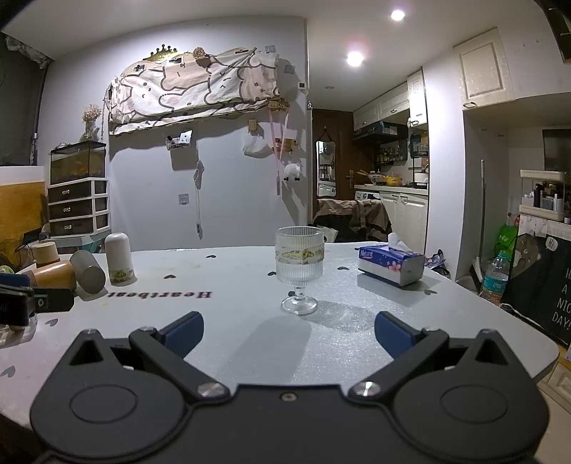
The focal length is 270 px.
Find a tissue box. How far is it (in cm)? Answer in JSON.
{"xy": [403, 268], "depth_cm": 47.0}
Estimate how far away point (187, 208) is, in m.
1.351
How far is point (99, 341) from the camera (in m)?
0.067
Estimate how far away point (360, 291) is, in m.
0.478
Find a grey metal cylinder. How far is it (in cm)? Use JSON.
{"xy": [90, 274], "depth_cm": 42.2}
